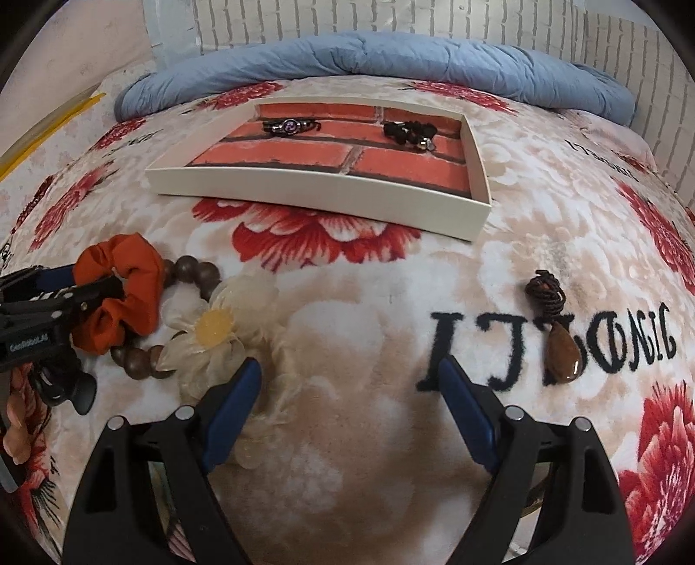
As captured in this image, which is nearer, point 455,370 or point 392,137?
point 455,370

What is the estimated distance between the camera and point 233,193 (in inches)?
8.16

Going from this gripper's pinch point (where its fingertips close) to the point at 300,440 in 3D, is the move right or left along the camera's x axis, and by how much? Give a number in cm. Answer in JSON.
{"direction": "left", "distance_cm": 2.2}

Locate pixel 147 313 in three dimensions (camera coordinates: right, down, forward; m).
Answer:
(-0.121, 0.017, 0.128)

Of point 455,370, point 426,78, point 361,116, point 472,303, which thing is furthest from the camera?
point 426,78

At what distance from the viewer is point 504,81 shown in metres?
0.508

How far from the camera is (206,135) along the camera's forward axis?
283mm

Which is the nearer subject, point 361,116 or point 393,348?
point 393,348

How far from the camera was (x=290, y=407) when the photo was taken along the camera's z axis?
0.112 meters

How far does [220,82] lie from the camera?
0.598 m

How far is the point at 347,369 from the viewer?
0.417 ft

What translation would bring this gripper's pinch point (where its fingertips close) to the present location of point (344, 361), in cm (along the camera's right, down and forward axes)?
(-0.3, 0.1, 0.0)

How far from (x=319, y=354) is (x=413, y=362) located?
0.048m

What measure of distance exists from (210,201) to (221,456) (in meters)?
0.225

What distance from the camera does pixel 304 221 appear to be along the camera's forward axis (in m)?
0.196

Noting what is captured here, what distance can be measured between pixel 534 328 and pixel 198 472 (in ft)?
0.583

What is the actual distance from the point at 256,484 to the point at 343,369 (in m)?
0.070

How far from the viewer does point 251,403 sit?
9.4 centimetres

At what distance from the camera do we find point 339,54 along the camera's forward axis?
0.552m

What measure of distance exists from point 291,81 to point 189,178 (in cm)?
62.7

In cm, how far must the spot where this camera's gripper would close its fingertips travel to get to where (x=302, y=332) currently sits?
3.0

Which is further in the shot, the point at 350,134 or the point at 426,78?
the point at 426,78

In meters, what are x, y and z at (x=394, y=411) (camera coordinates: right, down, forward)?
(0.021, 0.058, 0.112)

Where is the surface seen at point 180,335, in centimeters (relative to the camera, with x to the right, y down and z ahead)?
(-8.0, 2.4, 10.8)

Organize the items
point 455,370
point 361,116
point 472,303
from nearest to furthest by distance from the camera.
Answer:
point 455,370 < point 472,303 < point 361,116

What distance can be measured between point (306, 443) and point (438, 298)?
4.24 inches

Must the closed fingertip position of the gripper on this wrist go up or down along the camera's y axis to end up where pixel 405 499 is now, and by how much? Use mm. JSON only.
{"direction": "down", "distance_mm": 53}
